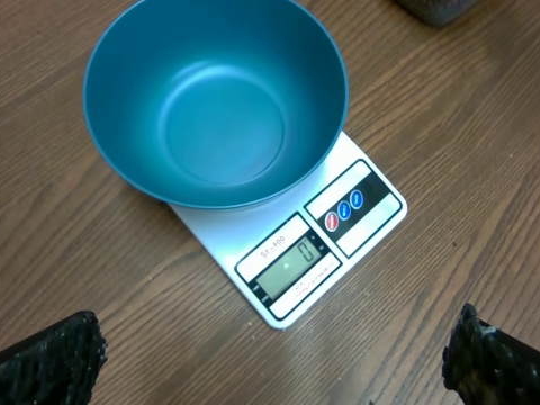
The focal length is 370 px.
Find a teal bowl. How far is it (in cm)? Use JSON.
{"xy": [216, 86], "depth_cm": 30.2}
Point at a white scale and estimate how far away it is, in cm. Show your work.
Location: (286, 243)
Opposite edges: (225, 270), (365, 154)
Size in pixels = √((365 - 225)² + (270 - 154)²) = 182 px
Actual size ≈ 15.1 cm
Depth = focal length · actual size / size in pixels = 370 · 15.1 / 182 = 30.7 cm
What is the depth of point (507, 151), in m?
0.347
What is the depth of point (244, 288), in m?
0.276
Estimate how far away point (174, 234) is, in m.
0.304
